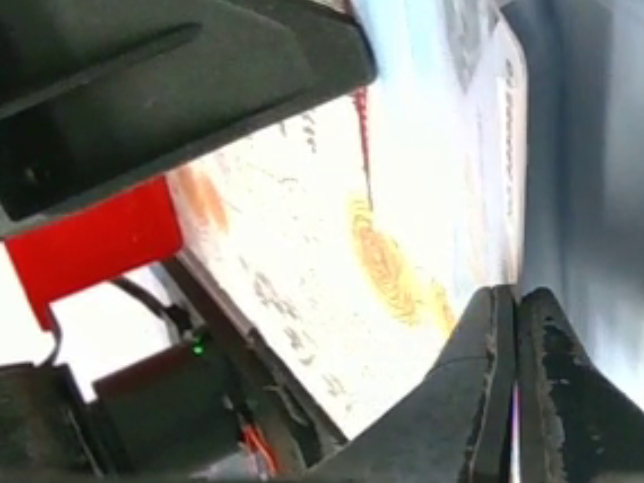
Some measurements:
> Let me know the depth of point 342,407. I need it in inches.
14.7 inches
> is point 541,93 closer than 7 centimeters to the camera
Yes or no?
no
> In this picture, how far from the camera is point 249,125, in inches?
8.2 inches
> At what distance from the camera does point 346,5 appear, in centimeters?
20.8 centimeters
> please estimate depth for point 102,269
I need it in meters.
0.520 meters
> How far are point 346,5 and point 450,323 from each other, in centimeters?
8.1 centimeters
